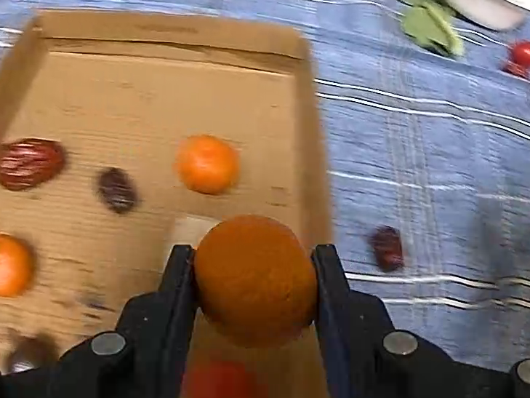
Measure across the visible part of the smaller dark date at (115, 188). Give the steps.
Real size: about 2.7 cm
Edges: (106, 168), (127, 213)
Size in the image = sqrt((127 - 106)^2 + (213 - 168)^2) = 50 px
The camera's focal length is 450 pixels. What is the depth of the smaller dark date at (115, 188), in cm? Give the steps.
Depth = focal length * real size / size in the image = 450 * 2.7 / 50 = 24.3 cm
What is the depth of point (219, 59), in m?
0.325
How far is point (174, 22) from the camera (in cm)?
30.5
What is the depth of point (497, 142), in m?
0.322
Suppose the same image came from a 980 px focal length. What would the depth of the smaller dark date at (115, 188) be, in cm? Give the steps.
Depth = focal length * real size / size in the image = 980 * 2.7 / 50 = 52.9 cm
